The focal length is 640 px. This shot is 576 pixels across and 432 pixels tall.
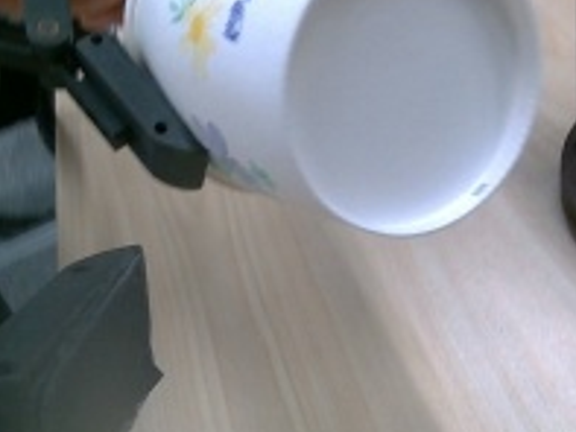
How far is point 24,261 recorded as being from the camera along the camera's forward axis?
132.2cm

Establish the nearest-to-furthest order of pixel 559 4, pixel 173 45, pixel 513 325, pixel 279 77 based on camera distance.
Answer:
pixel 279 77
pixel 173 45
pixel 513 325
pixel 559 4

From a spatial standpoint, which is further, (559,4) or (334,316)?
(559,4)

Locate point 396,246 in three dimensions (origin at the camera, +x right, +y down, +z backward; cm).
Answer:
(4.3, 1.2, -24.7)

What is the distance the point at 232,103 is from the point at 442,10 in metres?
0.040

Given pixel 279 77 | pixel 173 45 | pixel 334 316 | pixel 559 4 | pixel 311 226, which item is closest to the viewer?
pixel 279 77

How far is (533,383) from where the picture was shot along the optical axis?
19.3 centimetres

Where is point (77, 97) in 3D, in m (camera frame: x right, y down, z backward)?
(-0.050, -0.028, -0.157)

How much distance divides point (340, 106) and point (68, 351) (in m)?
0.059

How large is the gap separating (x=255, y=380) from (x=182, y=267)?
0.230 feet

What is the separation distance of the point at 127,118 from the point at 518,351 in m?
0.141

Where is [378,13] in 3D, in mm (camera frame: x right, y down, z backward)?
(15, -33, -104)

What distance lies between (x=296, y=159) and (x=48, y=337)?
0.050 m

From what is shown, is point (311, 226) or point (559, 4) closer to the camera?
point (311, 226)

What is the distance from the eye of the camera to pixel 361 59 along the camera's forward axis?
106mm

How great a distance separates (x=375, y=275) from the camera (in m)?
0.241

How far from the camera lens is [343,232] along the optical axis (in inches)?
10.29

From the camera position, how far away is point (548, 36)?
0.999ft

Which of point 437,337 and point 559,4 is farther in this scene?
point 559,4

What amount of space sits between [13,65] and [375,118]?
9.6 cm

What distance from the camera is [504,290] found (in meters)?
0.219

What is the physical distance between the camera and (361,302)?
0.770 ft

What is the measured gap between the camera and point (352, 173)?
0.363 ft
